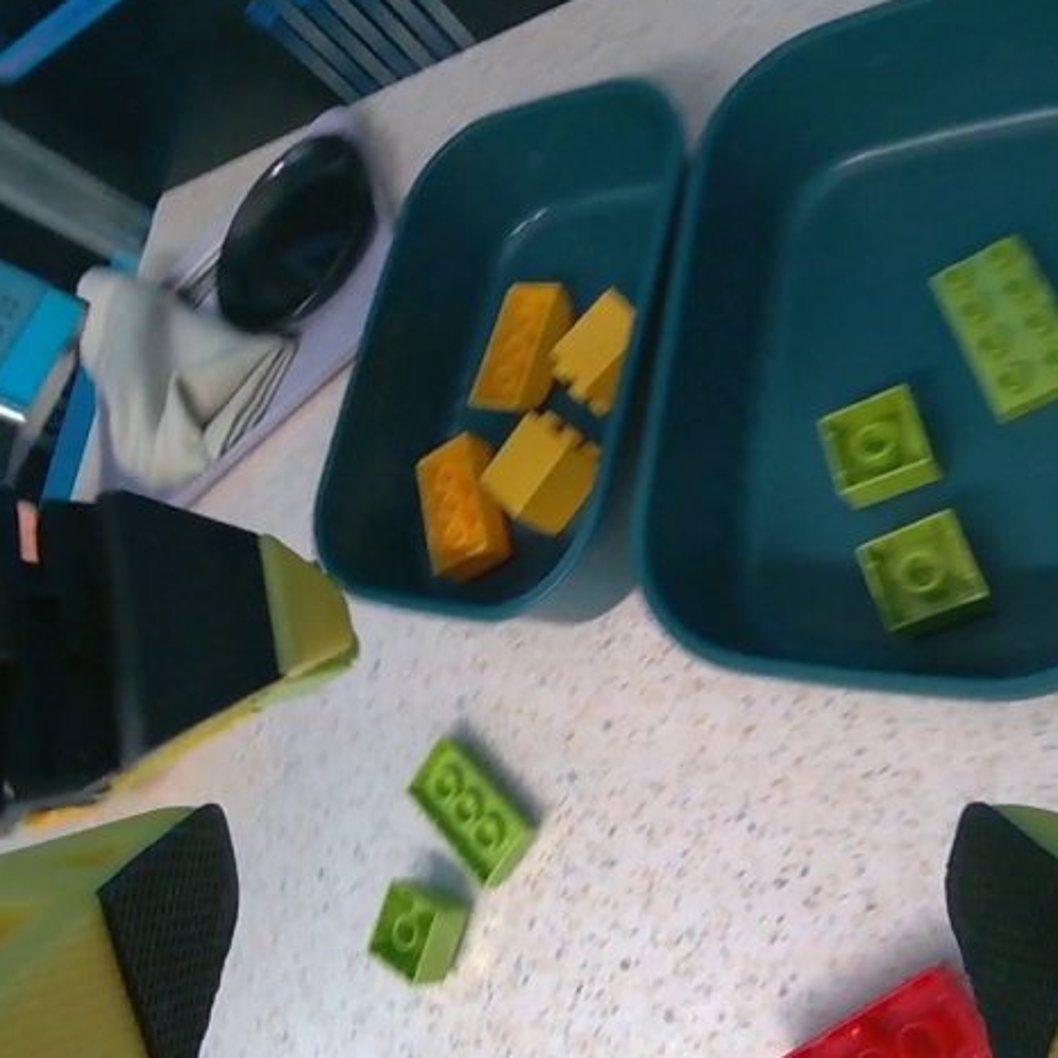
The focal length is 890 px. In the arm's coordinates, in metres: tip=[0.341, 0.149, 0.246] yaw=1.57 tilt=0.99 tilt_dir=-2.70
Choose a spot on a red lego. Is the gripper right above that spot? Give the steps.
Red lego: at (929, 1018)
Spot straight below the gripper: (1009, 878)
Gap right in the picture ≈ -0.025 m
Gap up in the picture ≈ -0.038 m
Picture right, in the arm's axes = (cos(yaw), sin(yaw)) = (cos(1.57), sin(1.57)) = (0.001, 1.000)
Picture up, in the arm's axes = (-sin(yaw), cos(yaw)) = (-1.000, 0.001)
Move = gap right * picture right + gap up * picture up = -0.025 * (0.001, 1.000) + (-0.038) * (-1.000, 0.001) = (0.038, -0.025) m
Target = tip + move = (0.341, 0.149) + (0.038, -0.025) = (0.379, 0.124) m
Distance to move = sqrt(0.038^2 + (-0.025)^2) = 0.045 m
Lined up (within 0.02 m)? 0.045 >= 0.02, so no
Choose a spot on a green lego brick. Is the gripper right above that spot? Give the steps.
Green lego brick: at (1015, 332)
Spot straight below the gripper: (1009, 878)
Gap right in the picture ≈ 0.038 m
Gap up in the picture ≈ 0.176 m
Picture right, in the arm's axes = (cos(yaw), sin(yaw)) = (cos(1.57), sin(1.57)) = (0.001, 1.000)
Picture up, in the arm's axes = (-sin(yaw), cos(yaw)) = (-1.000, 0.001)
Move = gap right * picture right + gap up * picture up = 0.038 * (0.001, 1.000) + 0.176 * (-1.000, 0.001) = (-0.176, 0.038) m
Target = tip + move = (0.341, 0.149) + (-0.176, 0.038) = (0.165, 0.187) m
Distance to move = sqrt((-0.176)^2 + 0.038^2) = 0.180 m
Lined up (within 0.02 m)? 0.180 >= 0.02, so no
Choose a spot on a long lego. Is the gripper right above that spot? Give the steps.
Long lego: at (455, 795)
Spot straight below the gripper: (1009, 878)
Gap right in the picture ≈ -0.218 m
Gap up in the picture ≈ 0.039 m
Picture right, in the arm's axes = (cos(yaw), sin(yaw)) = (cos(1.57), sin(1.57)) = (0.001, 1.000)
Picture up, in the arm's axes = (-sin(yaw), cos(yaw)) = (-1.000, 0.001)
Move = gap right * picture right + gap up * picture up = -0.218 * (0.001, 1.000) + 0.039 * (-1.000, 0.001) = (-0.039, -0.218) m
Target = tip + move = (0.341, 0.149) + (-0.039, -0.218) = (0.302, -0.069) m
Distance to move = sqrt((-0.039)^2 + (-0.218)^2) = 0.221 m
Lined up (within 0.02 m)? 0.221 >= 0.02, so no
